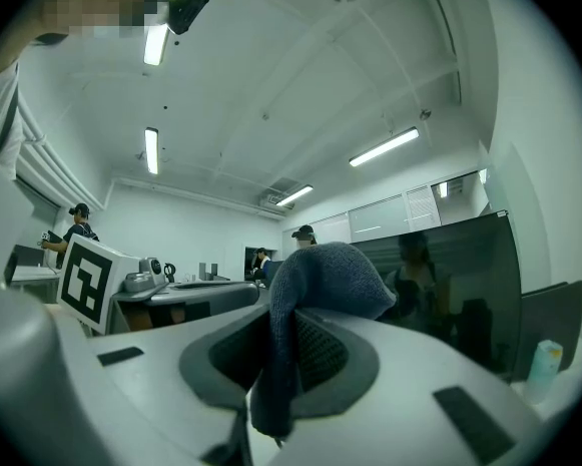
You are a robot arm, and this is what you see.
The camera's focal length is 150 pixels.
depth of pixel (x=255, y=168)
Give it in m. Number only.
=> 3.60
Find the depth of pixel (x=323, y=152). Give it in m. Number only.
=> 3.21
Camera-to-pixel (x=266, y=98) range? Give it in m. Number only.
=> 1.85
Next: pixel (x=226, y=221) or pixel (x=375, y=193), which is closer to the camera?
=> pixel (x=375, y=193)
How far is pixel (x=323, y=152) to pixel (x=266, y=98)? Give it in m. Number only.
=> 1.76
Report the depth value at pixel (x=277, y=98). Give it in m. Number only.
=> 1.88
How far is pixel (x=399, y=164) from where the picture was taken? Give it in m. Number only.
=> 2.46
